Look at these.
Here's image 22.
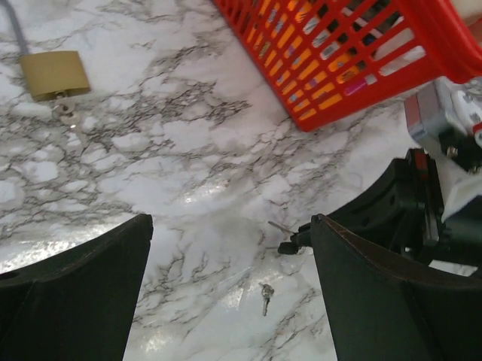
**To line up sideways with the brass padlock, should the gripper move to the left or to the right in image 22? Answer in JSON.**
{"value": "left"}

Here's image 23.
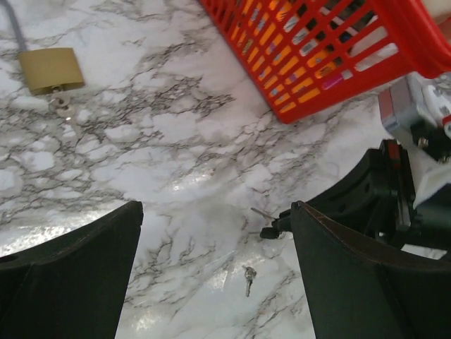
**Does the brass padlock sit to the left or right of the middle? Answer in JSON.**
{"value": "left"}

